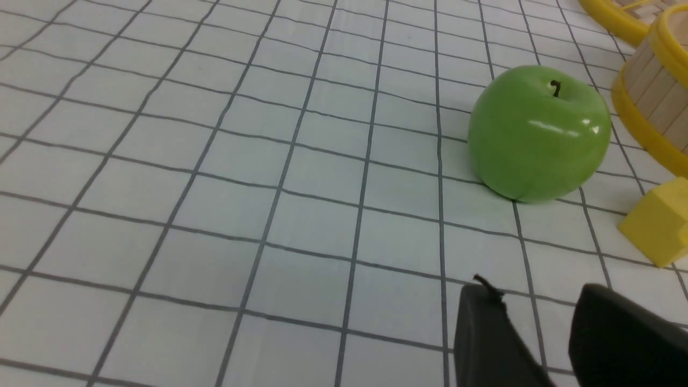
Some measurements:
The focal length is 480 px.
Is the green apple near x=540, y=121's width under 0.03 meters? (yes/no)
No.
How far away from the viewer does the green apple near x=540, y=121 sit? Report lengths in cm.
25.9 centimeters.
